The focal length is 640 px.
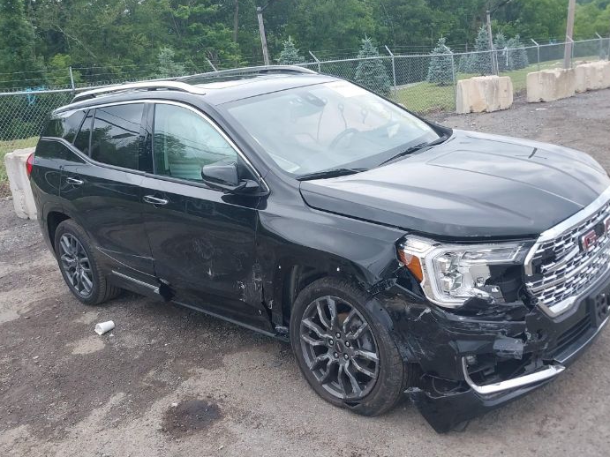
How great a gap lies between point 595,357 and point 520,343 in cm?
108

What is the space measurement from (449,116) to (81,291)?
1274cm

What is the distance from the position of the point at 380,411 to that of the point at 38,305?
3.98 metres

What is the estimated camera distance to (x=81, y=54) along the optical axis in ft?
159

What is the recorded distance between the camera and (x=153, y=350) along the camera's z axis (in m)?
4.92

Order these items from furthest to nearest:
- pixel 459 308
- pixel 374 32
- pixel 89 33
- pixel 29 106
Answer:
pixel 374 32, pixel 89 33, pixel 29 106, pixel 459 308

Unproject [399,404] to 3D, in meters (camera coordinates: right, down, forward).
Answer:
(0.55, 1.02, 3.71)

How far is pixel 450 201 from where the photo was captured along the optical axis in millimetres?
3350

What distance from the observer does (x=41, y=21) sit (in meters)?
48.4

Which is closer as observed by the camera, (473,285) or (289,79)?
(473,285)

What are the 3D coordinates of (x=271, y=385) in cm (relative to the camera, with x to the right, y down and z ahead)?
(-22, 102, 416)

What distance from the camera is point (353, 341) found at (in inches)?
140

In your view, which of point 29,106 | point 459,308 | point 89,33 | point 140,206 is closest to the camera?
point 459,308

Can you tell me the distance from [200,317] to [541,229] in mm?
3095

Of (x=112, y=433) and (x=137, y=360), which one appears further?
(x=137, y=360)

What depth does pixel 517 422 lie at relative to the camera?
11.3ft

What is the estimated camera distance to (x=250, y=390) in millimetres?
4151

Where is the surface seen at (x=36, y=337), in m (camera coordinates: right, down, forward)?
(-2.29, 0.93, 5.49)

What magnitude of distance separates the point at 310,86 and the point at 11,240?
5.56m

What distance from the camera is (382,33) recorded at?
230 ft

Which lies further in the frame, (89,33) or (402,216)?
(89,33)

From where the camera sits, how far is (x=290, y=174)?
3908mm

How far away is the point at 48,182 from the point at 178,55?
4764 centimetres
